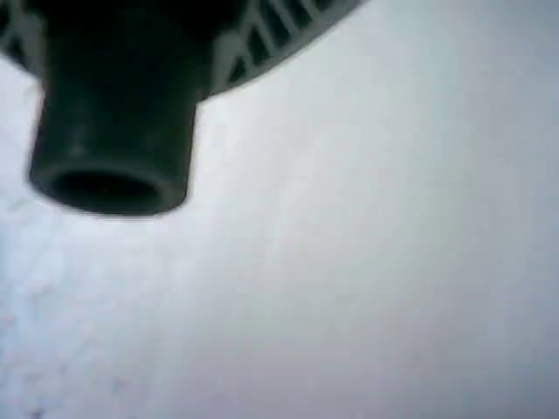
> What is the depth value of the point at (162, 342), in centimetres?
The depth is 22.0 centimetres.
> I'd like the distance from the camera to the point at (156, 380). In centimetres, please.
The point at (156, 380) sits about 22.3 centimetres away.
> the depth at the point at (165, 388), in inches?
About 8.8 inches from the camera.
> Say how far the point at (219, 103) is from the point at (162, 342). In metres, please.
The distance is about 0.134 metres.
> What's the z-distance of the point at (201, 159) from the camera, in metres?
Depth: 0.208 metres.
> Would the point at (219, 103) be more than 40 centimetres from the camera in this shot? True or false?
False
